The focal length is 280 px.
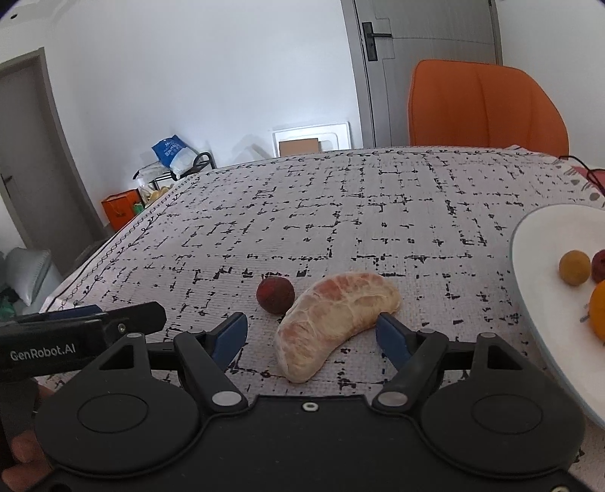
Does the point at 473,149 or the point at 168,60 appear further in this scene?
the point at 168,60

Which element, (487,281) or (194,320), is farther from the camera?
(194,320)

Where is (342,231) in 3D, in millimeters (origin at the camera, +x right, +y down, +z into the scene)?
(27, -17, 246)

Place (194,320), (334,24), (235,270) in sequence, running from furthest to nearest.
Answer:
(334,24) > (235,270) > (194,320)

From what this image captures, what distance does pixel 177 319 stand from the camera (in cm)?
19.6

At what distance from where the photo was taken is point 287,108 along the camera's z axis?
59.50 inches

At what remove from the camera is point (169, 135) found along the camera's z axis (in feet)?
5.627

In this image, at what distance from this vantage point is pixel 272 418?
51mm

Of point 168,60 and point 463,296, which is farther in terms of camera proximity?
point 168,60

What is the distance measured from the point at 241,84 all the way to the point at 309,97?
1.394 feet

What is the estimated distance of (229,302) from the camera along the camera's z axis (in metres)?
0.204

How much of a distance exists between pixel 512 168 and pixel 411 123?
0.974 feet

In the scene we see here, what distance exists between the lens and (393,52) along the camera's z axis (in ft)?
3.923

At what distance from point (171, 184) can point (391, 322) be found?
6.660ft

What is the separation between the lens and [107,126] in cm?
169.5

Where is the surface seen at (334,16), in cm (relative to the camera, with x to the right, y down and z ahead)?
(12.3, -125.9, 112.8)

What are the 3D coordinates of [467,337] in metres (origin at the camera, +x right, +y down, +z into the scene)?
(0.091, 0.050, 0.141)

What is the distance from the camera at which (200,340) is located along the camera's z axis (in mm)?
95

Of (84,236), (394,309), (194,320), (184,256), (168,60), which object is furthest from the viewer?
(84,236)

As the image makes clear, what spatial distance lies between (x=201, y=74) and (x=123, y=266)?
5.538ft

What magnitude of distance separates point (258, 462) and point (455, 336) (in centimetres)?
14.1

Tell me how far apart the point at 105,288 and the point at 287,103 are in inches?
60.87

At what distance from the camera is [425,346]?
0.082 metres
